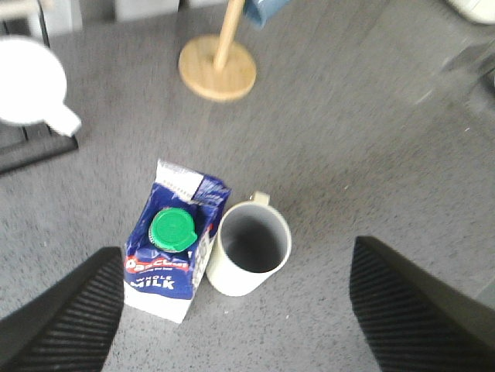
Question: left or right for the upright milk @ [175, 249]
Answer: Left

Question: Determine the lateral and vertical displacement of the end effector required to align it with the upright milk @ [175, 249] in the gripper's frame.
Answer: 5.2 cm to the left, then 8.3 cm down

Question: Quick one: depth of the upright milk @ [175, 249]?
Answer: 28.6 cm

